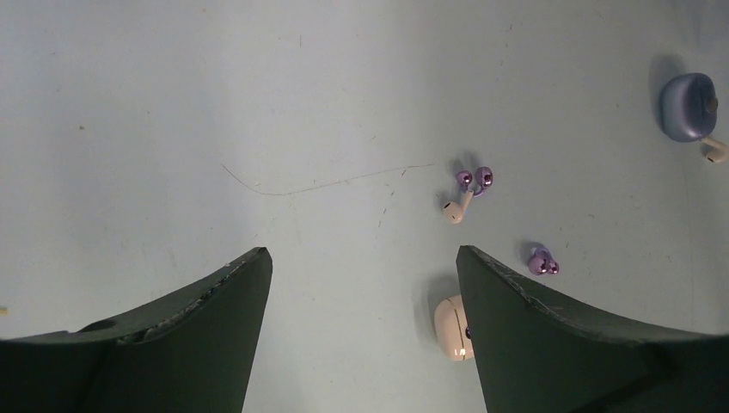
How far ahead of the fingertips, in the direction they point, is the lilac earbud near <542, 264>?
9.1 cm.
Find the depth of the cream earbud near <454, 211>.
The cream earbud near <454, 211> sits about 30.8 cm away.
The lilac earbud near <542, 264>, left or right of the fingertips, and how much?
15.9 cm to the right, more or less.
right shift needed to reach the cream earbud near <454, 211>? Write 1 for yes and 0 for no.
1
